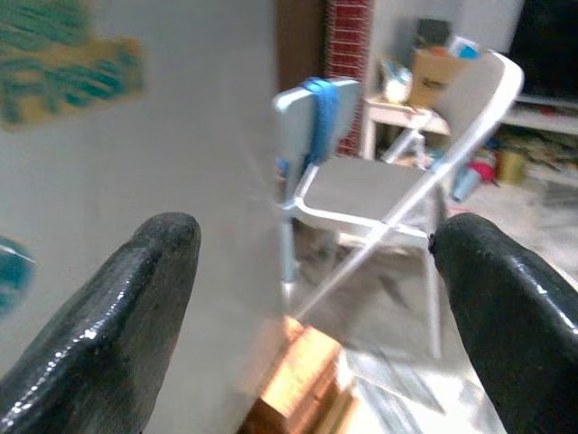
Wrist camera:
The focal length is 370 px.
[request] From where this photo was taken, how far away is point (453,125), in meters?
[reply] about 0.815 meters
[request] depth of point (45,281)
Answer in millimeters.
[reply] about 266 millimeters
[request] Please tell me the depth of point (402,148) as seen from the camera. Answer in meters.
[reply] about 1.095 meters
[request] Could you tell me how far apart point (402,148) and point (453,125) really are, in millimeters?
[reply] about 282 millimeters
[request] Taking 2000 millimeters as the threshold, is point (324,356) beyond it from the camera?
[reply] no
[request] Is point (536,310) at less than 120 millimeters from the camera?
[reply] yes
